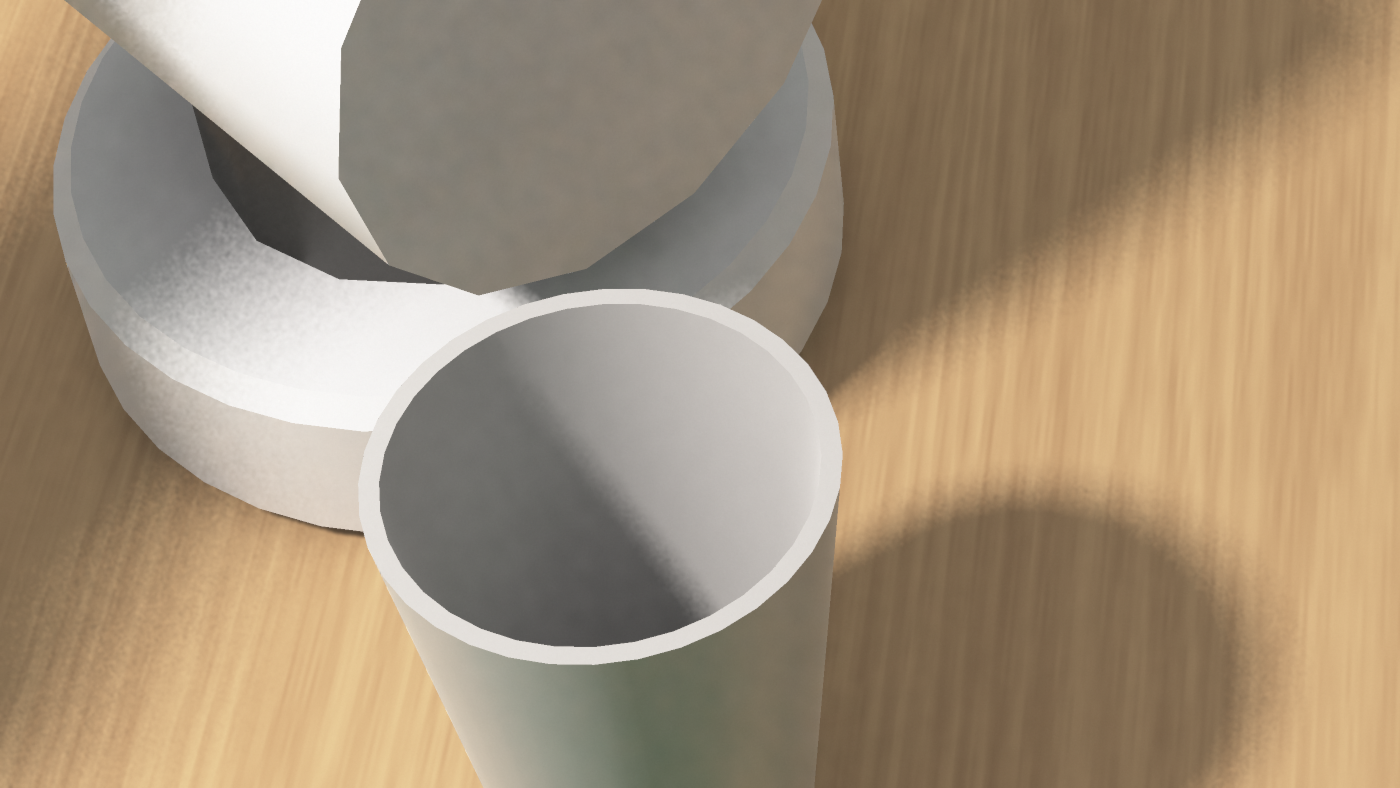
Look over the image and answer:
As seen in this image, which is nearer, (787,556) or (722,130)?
(787,556)

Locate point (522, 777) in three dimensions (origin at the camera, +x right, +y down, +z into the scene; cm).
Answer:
(-2.6, 5.5, 53.8)

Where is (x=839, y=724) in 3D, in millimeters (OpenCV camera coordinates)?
(22, 53, 596)

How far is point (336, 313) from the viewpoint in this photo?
0.618m

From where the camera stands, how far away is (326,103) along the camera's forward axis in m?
0.542

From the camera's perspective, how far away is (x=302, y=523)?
634 millimetres

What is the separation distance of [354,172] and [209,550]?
107 millimetres

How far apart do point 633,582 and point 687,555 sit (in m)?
0.011

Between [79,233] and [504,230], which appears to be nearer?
[504,230]

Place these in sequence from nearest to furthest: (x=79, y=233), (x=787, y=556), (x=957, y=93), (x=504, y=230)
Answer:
(x=787, y=556) → (x=504, y=230) → (x=79, y=233) → (x=957, y=93)

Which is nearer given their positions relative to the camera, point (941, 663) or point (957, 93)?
point (941, 663)

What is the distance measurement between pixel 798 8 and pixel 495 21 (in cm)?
6.9

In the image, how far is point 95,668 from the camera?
2.028 feet

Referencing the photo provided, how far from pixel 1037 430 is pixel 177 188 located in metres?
0.153

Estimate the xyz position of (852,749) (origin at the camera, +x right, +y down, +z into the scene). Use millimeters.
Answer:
(24, 57, 593)

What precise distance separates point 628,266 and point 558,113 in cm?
5.0

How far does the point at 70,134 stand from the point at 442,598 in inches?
5.72

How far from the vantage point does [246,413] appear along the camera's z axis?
0.612 metres

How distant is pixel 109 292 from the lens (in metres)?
0.627

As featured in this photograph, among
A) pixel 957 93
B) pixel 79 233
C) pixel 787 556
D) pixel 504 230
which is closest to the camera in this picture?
pixel 787 556

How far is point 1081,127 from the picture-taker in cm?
67.8

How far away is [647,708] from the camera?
514mm

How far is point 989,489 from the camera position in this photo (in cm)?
62.5
